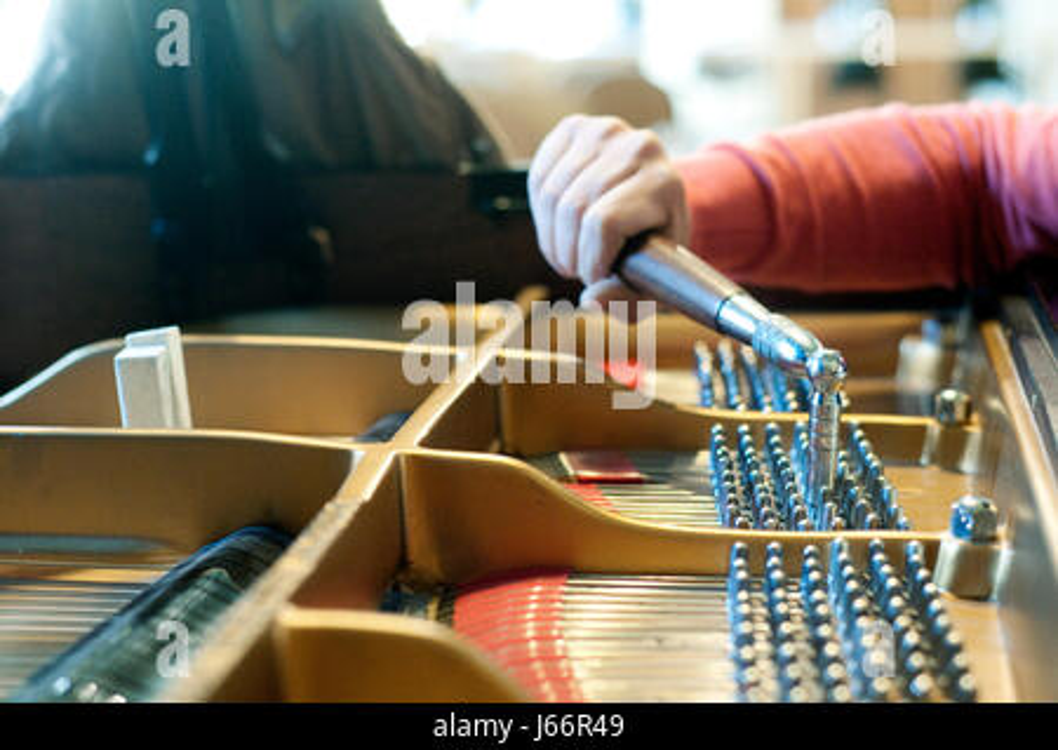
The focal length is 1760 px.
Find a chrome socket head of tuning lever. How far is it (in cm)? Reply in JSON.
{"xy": [824, 419], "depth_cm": 84.9}
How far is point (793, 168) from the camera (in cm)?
125.8
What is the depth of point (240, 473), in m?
0.834
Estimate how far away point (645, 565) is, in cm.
81.1
